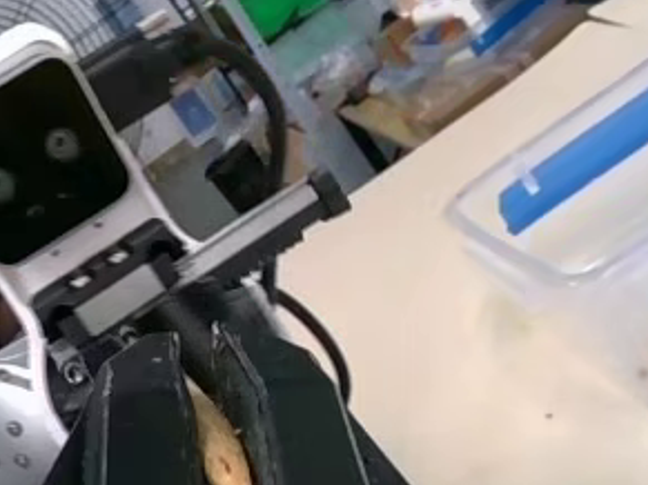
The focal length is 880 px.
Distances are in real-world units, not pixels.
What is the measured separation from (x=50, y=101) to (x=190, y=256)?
0.164 feet

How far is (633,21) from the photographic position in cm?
71.4

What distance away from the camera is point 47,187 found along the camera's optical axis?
0.20 meters

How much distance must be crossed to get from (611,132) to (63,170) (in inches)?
12.17

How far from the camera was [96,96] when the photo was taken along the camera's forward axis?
7.90 inches

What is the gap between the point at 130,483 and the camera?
0.07 meters

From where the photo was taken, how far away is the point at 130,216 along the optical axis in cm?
21.2

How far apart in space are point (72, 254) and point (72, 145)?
0.091 ft

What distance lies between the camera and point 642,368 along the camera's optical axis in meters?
0.33

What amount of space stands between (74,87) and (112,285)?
4.8cm

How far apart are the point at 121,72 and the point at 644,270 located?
190 mm

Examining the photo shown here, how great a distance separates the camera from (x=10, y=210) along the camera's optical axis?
0.20 m

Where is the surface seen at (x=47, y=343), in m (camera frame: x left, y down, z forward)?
(0.070, 0.026, 0.215)

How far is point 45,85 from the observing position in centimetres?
19.0

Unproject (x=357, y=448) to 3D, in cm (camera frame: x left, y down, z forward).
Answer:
(-0.3, 1.7, 7.4)

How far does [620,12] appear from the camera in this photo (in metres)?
0.74

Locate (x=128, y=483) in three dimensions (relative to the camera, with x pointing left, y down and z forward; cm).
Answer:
(1.5, 1.8, 6.5)
